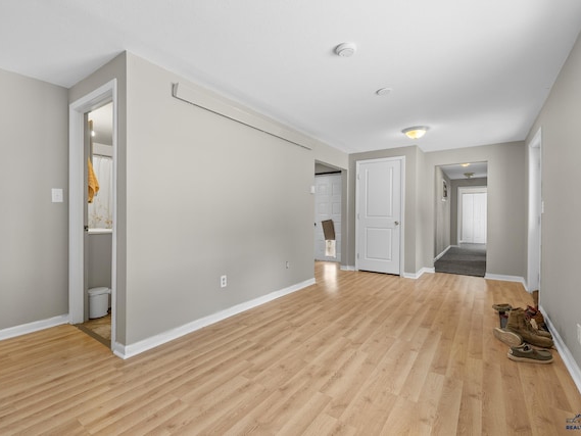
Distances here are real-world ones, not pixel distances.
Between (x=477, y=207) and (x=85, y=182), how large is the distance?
11.7m

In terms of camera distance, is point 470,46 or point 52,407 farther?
point 470,46

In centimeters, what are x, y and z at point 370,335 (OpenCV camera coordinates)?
(74, 109, 277)

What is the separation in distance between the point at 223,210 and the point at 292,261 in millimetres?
1564

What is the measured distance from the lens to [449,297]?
4124mm

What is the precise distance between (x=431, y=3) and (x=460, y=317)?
3.01 m

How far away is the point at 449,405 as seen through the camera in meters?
1.76

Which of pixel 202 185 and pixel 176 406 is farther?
pixel 202 185

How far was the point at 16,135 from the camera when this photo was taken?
257 cm

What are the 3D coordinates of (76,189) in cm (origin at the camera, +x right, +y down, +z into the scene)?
(-215, -29, 287)

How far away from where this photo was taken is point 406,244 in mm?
5447

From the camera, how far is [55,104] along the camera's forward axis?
2796mm

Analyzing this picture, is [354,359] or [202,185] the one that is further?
[202,185]

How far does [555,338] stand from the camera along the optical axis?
2.62 m

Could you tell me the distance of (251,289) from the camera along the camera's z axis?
3.52 m

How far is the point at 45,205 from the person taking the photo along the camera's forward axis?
274cm

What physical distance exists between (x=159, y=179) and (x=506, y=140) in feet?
18.2

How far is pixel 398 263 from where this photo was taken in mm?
5493

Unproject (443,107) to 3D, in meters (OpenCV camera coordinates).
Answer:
(1.80, -1.30, 3.56)

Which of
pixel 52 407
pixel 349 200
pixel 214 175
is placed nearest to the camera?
pixel 52 407

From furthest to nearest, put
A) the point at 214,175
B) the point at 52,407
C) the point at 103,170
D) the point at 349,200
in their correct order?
the point at 349,200 > the point at 103,170 > the point at 214,175 > the point at 52,407

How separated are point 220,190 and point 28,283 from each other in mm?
1954

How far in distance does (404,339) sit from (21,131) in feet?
13.0
